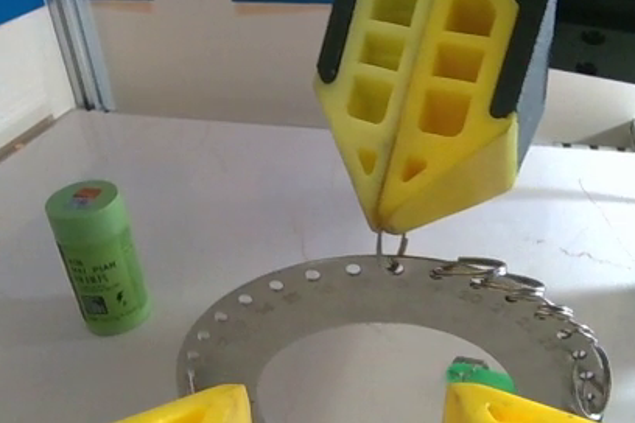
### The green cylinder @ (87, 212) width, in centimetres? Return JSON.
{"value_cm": 4.7}

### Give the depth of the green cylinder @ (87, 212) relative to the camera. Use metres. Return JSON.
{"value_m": 0.403}

